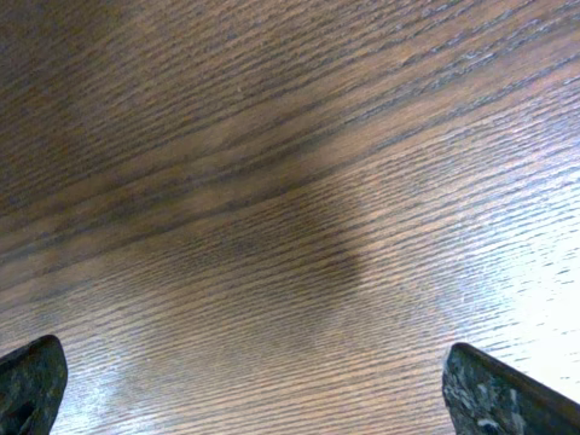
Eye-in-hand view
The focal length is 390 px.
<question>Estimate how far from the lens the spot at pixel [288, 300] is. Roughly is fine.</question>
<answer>Close to 5 inches.</answer>
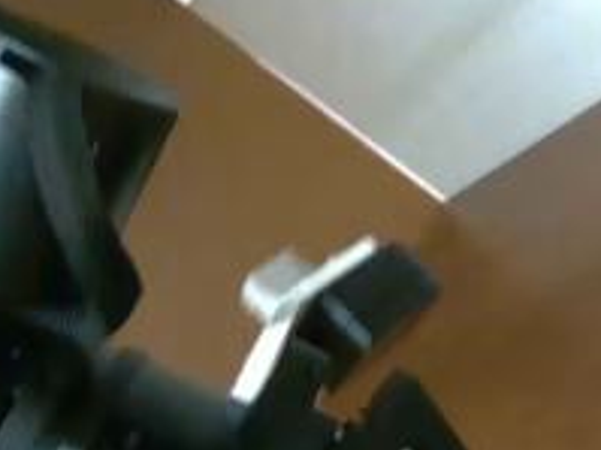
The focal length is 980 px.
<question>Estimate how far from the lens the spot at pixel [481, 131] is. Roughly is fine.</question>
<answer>Close to 40 inches.</answer>
